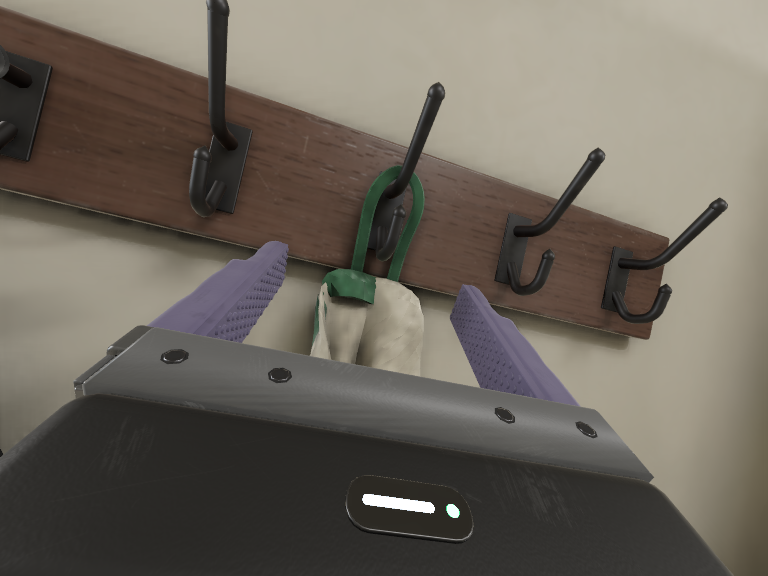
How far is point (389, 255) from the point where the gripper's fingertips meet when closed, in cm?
2.4

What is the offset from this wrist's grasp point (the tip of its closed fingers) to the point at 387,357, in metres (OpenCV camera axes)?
(0.008, 0.045, 0.008)

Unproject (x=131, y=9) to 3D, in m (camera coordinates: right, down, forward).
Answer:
(-0.166, -0.183, 0.209)

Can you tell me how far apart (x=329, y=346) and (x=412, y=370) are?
0.055 metres

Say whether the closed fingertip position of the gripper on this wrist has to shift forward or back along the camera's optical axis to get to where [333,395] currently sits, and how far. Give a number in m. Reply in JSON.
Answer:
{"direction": "back", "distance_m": 0.121}

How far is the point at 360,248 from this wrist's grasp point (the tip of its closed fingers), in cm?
4.1

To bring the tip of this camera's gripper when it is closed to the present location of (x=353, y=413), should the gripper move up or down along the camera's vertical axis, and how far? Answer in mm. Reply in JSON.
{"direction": "down", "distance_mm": 27}

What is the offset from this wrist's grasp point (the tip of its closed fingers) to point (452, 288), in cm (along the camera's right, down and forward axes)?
(6.0, 0.3, 6.3)

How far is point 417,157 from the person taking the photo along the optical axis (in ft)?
0.621

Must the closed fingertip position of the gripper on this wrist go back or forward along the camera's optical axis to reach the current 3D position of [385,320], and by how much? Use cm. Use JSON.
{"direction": "forward", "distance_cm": 2.4}

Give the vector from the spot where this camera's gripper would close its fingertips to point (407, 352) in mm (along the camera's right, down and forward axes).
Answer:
(21, 43, 12)

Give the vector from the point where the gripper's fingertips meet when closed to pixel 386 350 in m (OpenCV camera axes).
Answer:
(0.008, 0.041, 0.011)

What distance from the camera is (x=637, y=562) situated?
0.157 feet

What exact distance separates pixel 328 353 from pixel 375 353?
0.102 feet

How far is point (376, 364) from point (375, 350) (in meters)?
0.011

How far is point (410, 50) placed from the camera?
0.255 m

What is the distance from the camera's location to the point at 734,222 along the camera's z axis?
0.350 m

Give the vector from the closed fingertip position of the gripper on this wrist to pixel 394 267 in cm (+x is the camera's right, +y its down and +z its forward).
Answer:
(1.3, -1.2, 3.9)

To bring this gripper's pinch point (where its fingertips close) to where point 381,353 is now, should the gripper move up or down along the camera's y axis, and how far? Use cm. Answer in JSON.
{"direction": "down", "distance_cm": 4.3}

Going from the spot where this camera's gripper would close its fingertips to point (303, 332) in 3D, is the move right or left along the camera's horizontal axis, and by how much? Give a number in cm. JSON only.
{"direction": "left", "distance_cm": 5.5}
